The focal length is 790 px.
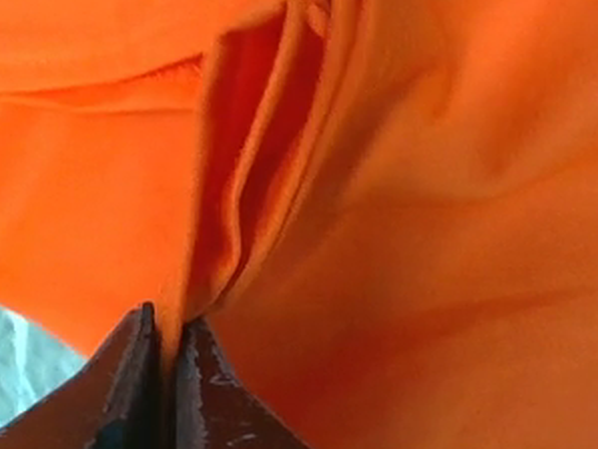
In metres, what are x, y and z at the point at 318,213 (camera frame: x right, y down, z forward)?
(0.004, -0.002, 0.178)

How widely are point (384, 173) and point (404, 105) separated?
1.5cm

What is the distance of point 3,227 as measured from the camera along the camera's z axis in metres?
0.200

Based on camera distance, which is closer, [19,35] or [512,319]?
[512,319]

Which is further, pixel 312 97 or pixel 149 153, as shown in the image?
pixel 149 153

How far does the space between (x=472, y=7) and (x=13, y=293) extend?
0.131 meters

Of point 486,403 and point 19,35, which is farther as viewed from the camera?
point 19,35

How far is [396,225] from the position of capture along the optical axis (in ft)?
0.590

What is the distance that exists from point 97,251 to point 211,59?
0.055 metres

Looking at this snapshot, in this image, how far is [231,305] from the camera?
0.176 m

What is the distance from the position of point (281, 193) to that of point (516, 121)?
51 millimetres

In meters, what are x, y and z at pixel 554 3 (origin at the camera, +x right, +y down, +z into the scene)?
(0.053, -0.046, 0.173)

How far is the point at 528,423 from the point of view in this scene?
175 mm

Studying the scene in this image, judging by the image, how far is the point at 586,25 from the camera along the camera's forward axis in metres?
0.171

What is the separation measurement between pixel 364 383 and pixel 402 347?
0.012 m

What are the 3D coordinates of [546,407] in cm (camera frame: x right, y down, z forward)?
(5.2, 3.9, 17.5)

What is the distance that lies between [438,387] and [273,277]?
4.4cm

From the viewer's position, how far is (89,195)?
0.637ft

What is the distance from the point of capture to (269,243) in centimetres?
17.0

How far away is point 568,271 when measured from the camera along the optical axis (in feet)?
0.582

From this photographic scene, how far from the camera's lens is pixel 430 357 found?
0.589ft
